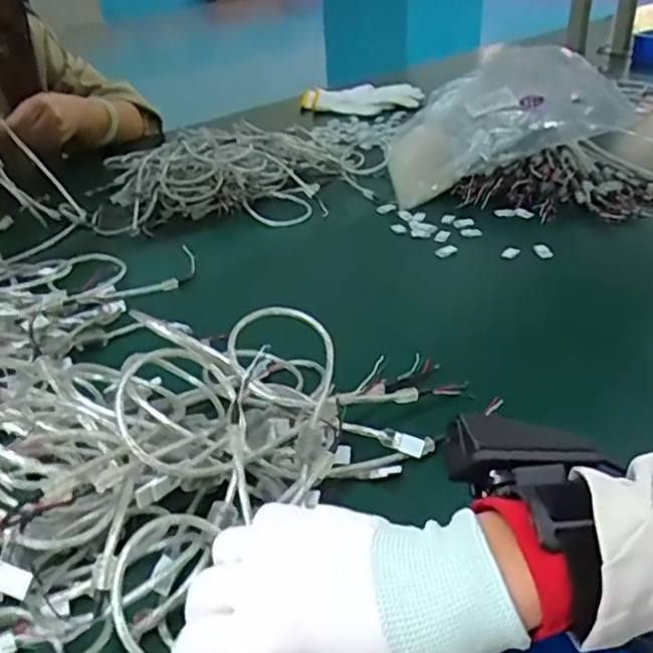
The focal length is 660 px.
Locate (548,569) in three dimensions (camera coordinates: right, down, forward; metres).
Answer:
(0.086, 0.094, 0.255)

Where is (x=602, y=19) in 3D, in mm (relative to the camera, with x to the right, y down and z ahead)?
(746, -831, 1776)

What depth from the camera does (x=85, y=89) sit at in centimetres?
112.5

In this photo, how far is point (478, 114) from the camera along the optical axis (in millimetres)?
841

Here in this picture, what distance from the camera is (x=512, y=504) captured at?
0.278 m

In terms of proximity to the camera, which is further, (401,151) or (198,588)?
(401,151)

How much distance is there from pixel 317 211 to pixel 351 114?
45.7cm

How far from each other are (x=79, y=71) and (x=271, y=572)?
3.532 ft

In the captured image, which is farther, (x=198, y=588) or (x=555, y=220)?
(x=555, y=220)

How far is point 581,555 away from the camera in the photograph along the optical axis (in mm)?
256

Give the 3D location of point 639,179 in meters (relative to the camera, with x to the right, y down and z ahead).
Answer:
(0.367, -0.173, 0.770)

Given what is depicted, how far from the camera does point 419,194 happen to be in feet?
2.601

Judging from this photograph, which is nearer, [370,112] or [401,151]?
[401,151]

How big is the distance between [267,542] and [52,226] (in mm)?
662

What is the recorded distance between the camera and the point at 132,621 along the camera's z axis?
338 mm

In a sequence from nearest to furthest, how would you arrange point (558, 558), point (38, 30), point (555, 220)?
point (558, 558) < point (555, 220) < point (38, 30)

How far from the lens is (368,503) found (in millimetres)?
414

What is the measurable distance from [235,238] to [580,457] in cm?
56.4

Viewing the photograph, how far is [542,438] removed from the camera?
0.312 metres

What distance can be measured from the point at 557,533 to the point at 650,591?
3.8cm

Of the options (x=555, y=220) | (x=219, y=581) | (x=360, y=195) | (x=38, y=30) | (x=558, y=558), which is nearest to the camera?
(x=558, y=558)

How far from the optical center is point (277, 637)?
0.839 ft

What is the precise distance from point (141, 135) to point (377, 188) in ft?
1.654
